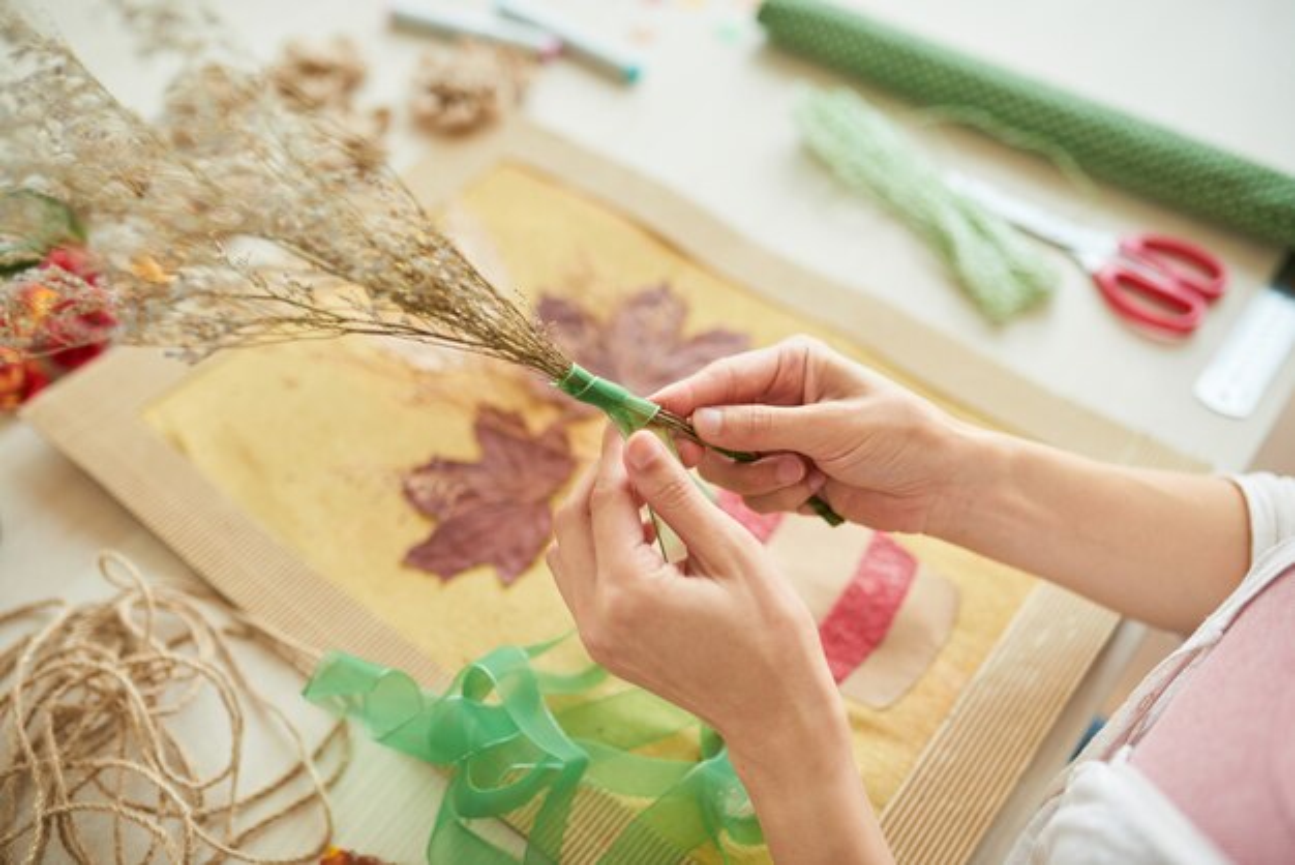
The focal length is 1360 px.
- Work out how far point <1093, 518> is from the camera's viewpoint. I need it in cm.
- 58.4 cm
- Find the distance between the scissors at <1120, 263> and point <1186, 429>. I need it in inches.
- 4.2 in
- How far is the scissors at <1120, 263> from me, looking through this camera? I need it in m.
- 0.748 m
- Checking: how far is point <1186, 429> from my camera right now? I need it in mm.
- 694 mm
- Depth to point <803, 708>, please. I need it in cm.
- 50.1 cm
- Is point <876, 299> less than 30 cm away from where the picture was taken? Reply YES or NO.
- NO
